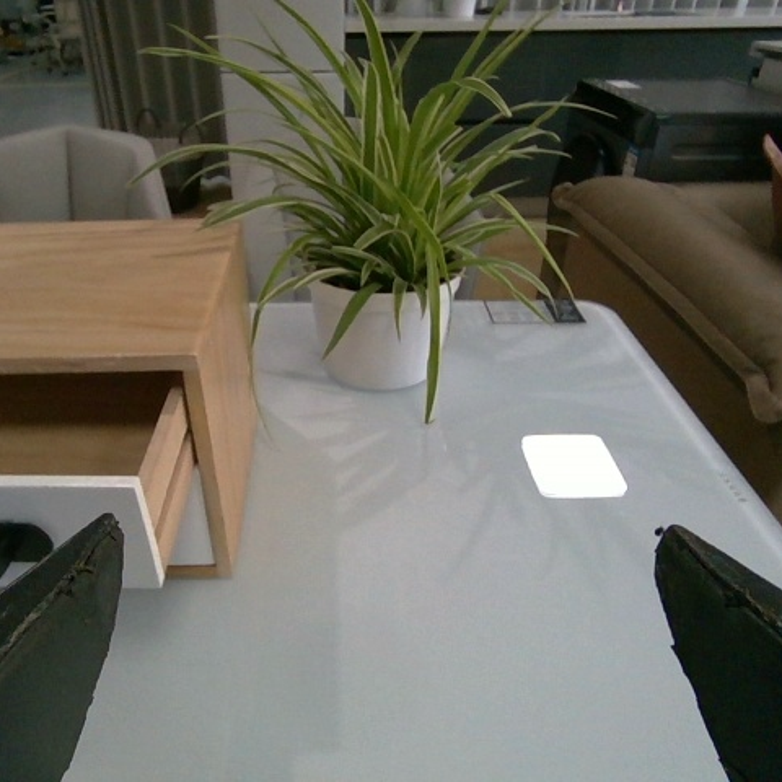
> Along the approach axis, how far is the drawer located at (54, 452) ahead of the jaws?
0.298 meters.
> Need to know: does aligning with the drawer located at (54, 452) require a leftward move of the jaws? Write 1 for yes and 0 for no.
1
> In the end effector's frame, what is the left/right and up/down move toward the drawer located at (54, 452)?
Left by 0.207 meters, then down by 0.190 meters.
